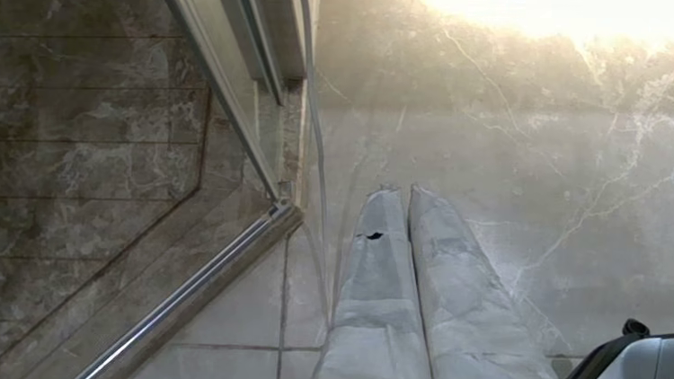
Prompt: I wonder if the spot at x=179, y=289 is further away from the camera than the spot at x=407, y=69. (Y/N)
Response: N.

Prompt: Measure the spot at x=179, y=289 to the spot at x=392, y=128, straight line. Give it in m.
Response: About 0.354 m.

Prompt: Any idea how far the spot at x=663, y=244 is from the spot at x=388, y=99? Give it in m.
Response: About 0.413 m.

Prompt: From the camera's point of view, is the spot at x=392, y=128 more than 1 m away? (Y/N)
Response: N.

